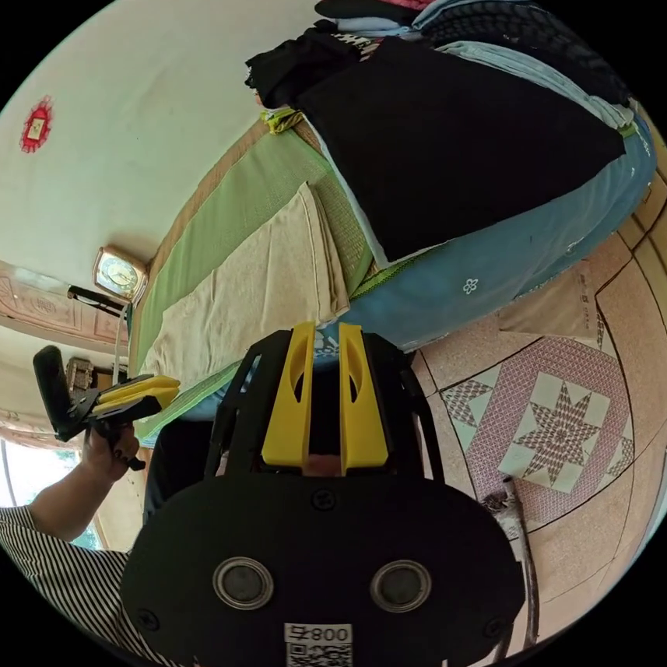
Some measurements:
Quick one: depth of point 399,258? [mm] Answer: That's 153 mm.
How far does point 259,241 lie from the point of view of this shot? [mm] Answer: Roughly 322 mm.
Which of point 443,188 and point 213,321 is at the greater distance from the camera? Answer: Point 213,321 lies farther out.
What's the depth to point 376,267? [mm] Answer: Around 207 mm.
quick q: point 504,403 under 1000 mm from the cam? Answer: yep
What's the z-distance of point 405,240 from the camera? [mm] Answer: Somewhere near 146 mm.
